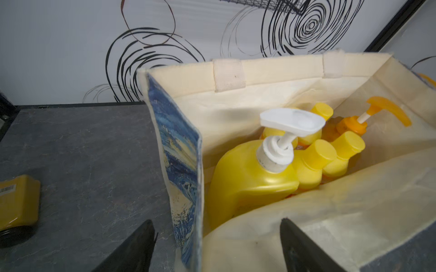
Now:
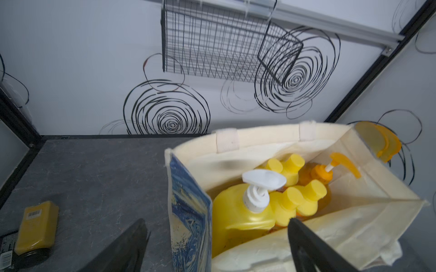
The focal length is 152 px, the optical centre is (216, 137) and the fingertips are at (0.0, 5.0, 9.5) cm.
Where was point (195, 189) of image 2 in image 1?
[184, 129]
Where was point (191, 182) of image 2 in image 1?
[179, 119]
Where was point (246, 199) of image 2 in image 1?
[262, 156]
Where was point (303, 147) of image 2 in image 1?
[327, 89]
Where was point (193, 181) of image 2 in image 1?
[182, 118]
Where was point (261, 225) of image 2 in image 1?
[280, 189]
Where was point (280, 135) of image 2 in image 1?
[299, 68]
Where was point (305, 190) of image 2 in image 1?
[336, 144]
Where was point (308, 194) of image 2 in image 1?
[339, 149]
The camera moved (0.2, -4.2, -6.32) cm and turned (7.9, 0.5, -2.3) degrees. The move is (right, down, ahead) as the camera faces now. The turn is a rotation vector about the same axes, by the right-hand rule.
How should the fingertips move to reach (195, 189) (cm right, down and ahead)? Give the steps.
In image 1: (184, 129)
Lens distortion: small, but non-square pixels can throw off triangulation
Estimated depth ~ 15.7 cm
Right of the camera ~ -2.2 cm
Down from the camera ~ 5.0 cm
From the fingertips = (right, down, depth) - fingertips = (-2.2, 5.0, 15.7) - (0.0, 5.0, 9.5) = (-2.2, 0.0, 6.2) cm
Between the fingers? no
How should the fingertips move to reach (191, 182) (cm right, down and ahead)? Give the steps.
In image 1: (179, 119)
Lens distortion: small, but non-square pixels can throw off triangulation
Estimated depth ~ 16.0 cm
Right of the camera ~ -2.6 cm
Down from the camera ~ 4.4 cm
From the fingertips = (right, down, depth) - fingertips = (-2.6, 4.4, 16.0) - (0.0, 5.0, 9.5) = (-2.6, -0.6, 6.5) cm
Between the fingers? no
